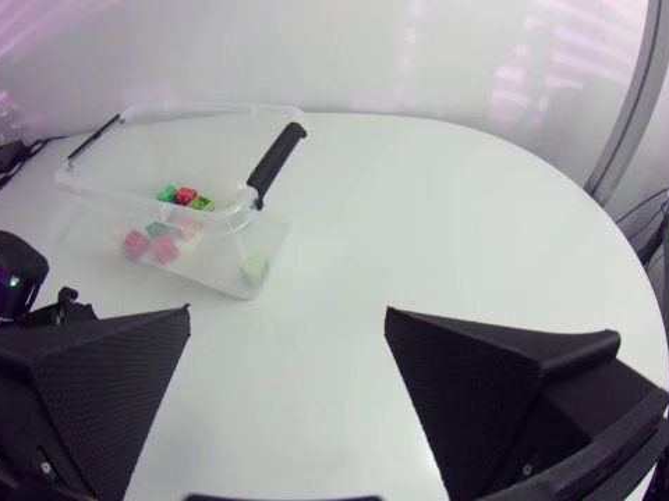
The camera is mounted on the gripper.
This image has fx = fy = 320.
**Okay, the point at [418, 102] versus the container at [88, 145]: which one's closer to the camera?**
Measured from the camera, the closer of the point at [418, 102] and the container at [88, 145] is the container at [88, 145].

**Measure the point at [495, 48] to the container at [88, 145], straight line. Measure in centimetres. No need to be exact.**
Measured point to point, the point at [495, 48] and the container at [88, 145] are 79 centimetres apart.

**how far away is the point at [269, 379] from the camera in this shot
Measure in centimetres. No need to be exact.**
In camera coordinates, the point at [269, 379] has a depth of 33 centimetres.

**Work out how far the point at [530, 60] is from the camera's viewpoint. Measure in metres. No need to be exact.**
The range from the camera to the point at [530, 60] is 0.54 metres.

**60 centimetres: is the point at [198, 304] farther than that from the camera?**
no

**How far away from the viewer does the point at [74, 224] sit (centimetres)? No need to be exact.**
Seen from the camera, the point at [74, 224] lies at a depth of 45 centimetres.

